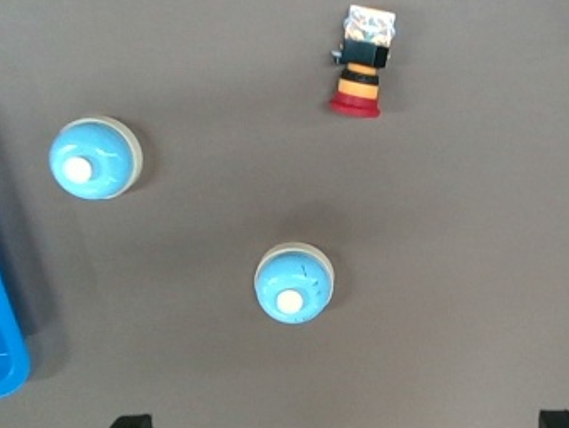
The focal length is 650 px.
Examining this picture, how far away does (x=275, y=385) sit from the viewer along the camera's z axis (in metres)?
0.586

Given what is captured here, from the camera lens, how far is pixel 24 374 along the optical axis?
1.901 feet

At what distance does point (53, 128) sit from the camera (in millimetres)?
534

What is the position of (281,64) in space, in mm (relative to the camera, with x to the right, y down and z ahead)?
(-1, -111, 489)

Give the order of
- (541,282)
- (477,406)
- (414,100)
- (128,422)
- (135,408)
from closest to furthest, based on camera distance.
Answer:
(128,422) < (414,100) < (541,282) < (477,406) < (135,408)

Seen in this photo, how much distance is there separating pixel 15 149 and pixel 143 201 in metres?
0.105

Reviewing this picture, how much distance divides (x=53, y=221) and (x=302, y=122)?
0.220 metres

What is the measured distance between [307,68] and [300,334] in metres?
0.225

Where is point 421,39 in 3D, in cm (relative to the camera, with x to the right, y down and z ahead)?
(10.1, -12.9, 46.7)

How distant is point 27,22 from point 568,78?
15.89 inches

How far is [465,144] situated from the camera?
0.488 metres

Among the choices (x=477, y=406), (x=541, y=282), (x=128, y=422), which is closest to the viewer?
(x=128, y=422)

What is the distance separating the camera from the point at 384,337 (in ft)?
1.822

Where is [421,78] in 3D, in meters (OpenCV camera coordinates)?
(0.103, -0.102, 0.476)

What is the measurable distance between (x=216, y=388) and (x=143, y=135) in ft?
0.756

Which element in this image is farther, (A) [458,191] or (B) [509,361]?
(B) [509,361]

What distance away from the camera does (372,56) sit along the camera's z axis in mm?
453

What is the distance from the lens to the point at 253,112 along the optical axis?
50.5cm

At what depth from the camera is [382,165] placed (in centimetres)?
50.4

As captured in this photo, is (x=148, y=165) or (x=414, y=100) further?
(x=148, y=165)

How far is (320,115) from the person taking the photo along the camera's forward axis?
19.61 inches

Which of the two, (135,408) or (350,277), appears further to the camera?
(135,408)

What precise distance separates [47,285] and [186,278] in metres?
0.117
